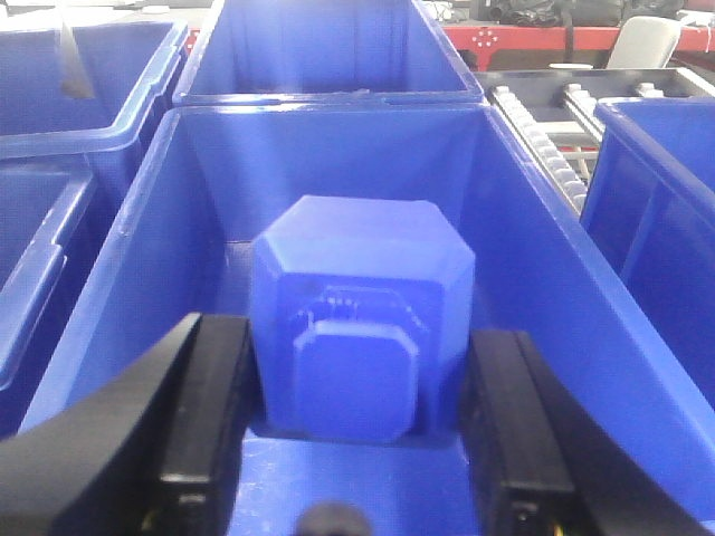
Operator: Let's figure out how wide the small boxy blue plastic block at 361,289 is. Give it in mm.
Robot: Approximately 40 mm
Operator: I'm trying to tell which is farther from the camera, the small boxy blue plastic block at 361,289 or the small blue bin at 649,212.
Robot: The small blue bin
